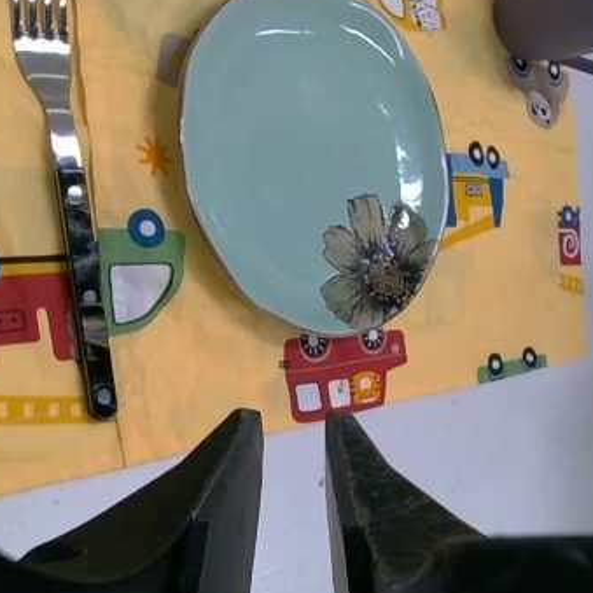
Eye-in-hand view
Q1. Along the approach direction, how far must the gripper still advance to reach the fork located at column 41, row 49? Answer in inches. Digits only.
A1. 8.2

Q2. What lateral correction lines the TCP up with the fork located at column 41, row 49? Answer in inches. Digits only. Use signs: + is right.
A2. -4.5

